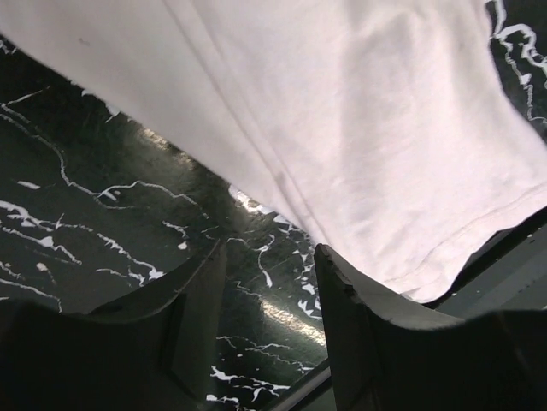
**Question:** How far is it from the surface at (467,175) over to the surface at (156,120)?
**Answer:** Around 210mm.

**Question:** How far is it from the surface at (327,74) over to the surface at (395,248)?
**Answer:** Around 136mm.

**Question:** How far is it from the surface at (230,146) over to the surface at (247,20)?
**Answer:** Around 65mm.

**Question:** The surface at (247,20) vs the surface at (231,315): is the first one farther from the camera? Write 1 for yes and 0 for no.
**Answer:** 0

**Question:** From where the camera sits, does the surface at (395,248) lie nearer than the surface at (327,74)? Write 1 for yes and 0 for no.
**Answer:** 0

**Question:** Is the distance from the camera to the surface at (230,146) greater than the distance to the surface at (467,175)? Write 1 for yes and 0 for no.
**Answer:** 0

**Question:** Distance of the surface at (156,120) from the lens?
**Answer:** About 175mm from the camera.

